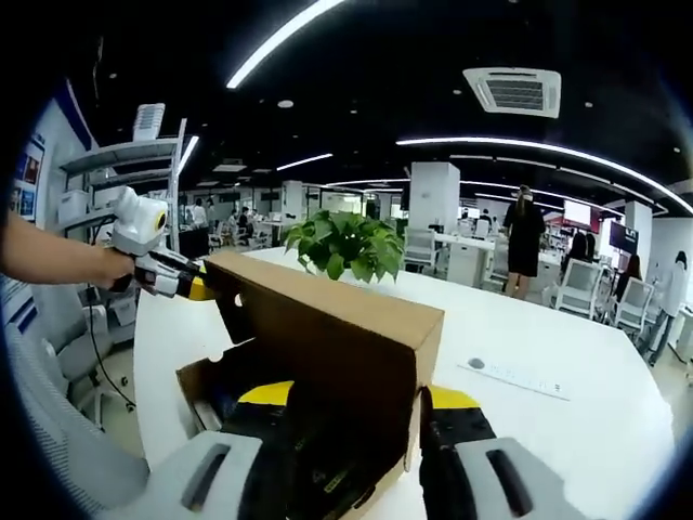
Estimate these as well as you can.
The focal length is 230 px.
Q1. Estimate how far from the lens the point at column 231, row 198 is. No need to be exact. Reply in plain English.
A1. Maybe 5.4 metres.

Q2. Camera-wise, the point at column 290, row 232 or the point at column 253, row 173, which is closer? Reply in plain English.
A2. Pretty sure it's the point at column 290, row 232.

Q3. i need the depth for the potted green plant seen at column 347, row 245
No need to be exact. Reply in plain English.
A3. Roughly 0.6 metres from the viewpoint.

